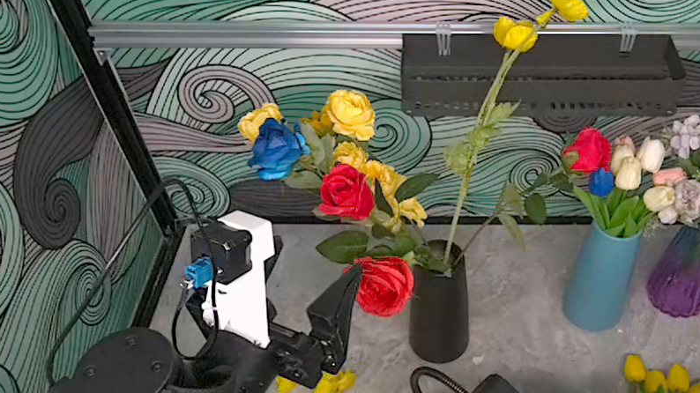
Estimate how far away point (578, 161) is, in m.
0.752
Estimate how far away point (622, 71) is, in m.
0.968
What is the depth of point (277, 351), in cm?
47.2
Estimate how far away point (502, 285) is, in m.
1.138
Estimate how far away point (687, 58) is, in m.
1.027
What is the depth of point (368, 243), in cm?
76.4
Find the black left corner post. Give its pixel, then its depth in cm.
(124, 130), 108.7 cm
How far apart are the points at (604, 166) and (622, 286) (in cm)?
31.2
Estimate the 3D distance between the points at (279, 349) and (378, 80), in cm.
69.8
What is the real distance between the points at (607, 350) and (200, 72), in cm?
80.7
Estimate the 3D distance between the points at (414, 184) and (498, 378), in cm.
23.6
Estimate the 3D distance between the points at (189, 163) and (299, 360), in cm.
84.1
